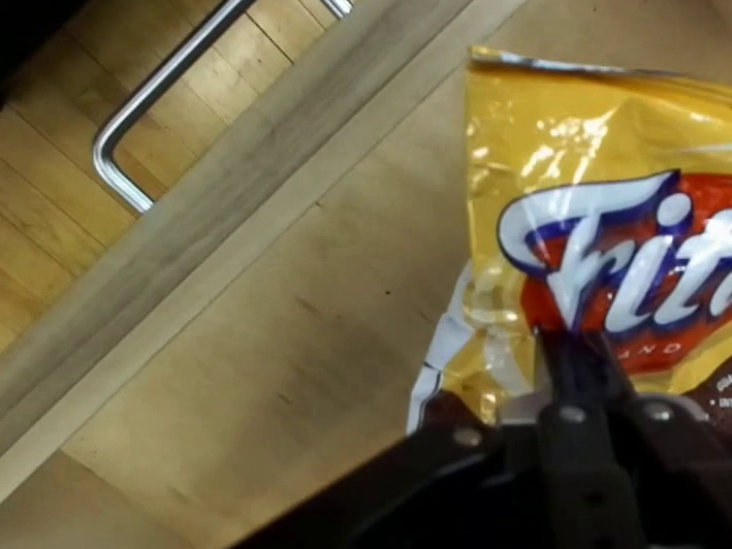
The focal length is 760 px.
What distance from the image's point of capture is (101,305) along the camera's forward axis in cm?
21.6

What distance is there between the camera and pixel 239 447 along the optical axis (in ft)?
1.189

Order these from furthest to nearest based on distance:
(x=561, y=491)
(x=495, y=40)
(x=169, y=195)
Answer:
(x=495, y=40)
(x=169, y=195)
(x=561, y=491)

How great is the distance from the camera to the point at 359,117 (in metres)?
0.232

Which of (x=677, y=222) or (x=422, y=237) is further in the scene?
(x=422, y=237)

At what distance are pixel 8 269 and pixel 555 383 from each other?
1026 mm

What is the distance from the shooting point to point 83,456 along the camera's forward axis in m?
0.352

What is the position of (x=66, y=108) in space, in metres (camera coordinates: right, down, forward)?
(-0.366, -0.203, 0.981)

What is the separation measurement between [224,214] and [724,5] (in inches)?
8.44

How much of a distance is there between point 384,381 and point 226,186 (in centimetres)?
16.4

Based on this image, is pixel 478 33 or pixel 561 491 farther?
pixel 478 33

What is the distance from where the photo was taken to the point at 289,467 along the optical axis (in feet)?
1.211

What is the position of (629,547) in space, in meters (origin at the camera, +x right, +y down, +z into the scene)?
(0.031, 0.032, 0.086)

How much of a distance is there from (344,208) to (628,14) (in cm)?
14.2

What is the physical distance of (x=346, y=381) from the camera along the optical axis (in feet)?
1.168

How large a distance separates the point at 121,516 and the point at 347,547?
0.963ft

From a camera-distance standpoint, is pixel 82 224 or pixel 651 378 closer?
pixel 651 378

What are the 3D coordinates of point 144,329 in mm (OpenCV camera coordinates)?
(-65, 17, 230)

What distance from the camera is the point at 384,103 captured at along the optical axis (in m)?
0.234

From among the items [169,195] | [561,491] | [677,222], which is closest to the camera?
[561,491]

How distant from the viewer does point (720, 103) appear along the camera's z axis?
0.140 meters

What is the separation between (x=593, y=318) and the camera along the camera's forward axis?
0.504 feet

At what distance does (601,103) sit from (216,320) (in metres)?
0.234
